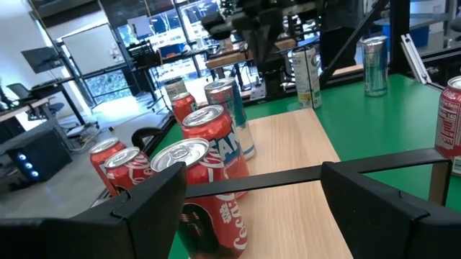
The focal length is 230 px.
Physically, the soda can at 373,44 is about 14.3 cm in length.
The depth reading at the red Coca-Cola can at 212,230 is 20.7 cm.
